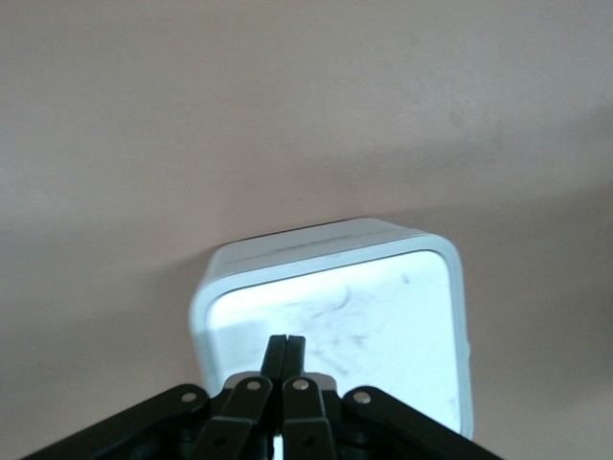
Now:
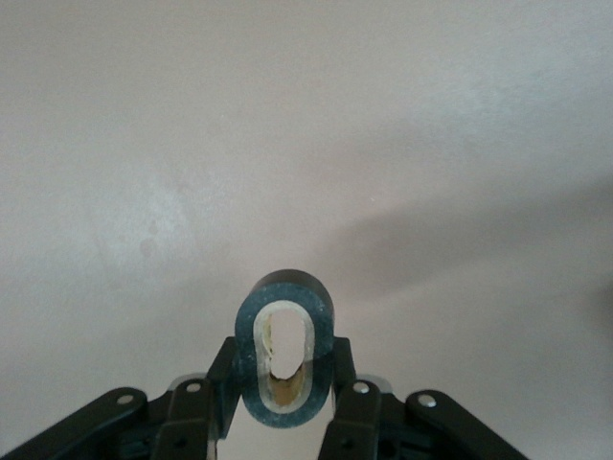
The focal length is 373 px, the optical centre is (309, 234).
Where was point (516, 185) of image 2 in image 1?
[56, 158]
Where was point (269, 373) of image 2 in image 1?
moved
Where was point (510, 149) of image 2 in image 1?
[47, 120]
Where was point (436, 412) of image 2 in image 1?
on the gripper
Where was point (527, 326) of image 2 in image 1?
[73, 303]
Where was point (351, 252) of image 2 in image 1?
out of view
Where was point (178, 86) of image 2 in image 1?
out of view
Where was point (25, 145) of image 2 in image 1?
out of view
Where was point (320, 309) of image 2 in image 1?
moved
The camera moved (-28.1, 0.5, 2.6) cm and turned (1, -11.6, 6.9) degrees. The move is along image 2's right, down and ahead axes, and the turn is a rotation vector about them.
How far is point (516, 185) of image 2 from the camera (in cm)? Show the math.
In image 1: (56, 158)
Lens distortion: small
Without the rotation = (56, 158) rotated by (-1, 11.6, -6.9) degrees = (149, 196)
Shift in x = 149 − 516 = -367 px
Pixels from centre = 149 − 309 = -160 px
Depth = (focal length × move right − pixels from centre × move ahead) / shift = (373 × (-28.1) − (-160) × 2.6) / (-367) = (-10481.3 − (-416)) / (-367) = -10065.3 / (-367) = 27.4 cm
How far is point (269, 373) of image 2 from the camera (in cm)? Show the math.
In image 1: it moved, so can't triangulate
Depth by eye ≈ 15.1 cm
